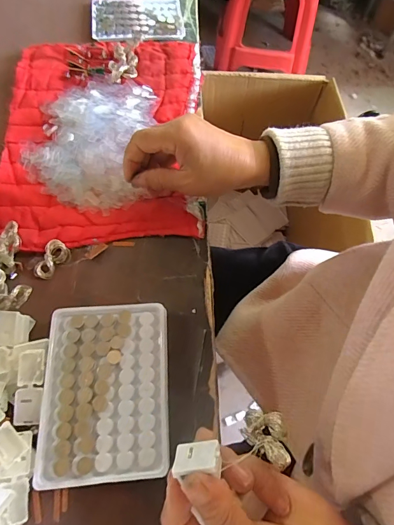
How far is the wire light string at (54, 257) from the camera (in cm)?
34.5
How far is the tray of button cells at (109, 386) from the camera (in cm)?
29.3
